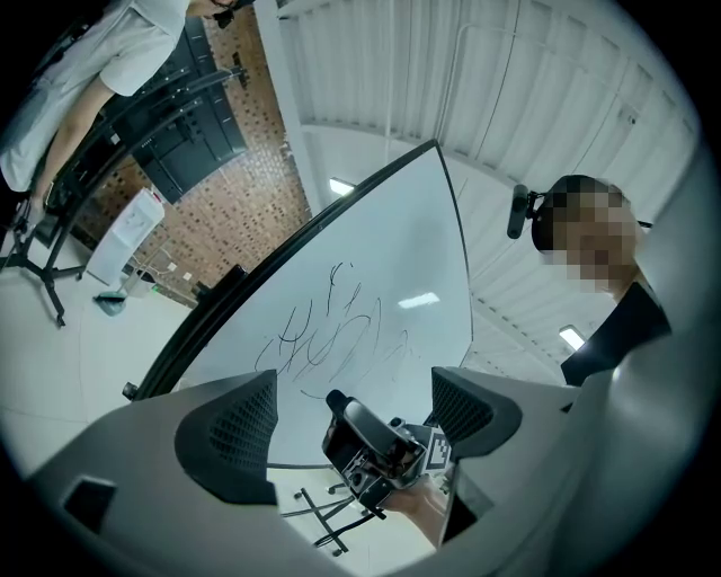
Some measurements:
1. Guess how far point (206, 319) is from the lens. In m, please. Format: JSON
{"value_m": 0.16}
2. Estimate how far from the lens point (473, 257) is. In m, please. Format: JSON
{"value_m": 1.89}
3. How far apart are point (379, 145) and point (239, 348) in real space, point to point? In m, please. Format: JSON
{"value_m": 1.92}
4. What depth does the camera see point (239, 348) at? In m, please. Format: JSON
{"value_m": 0.20}
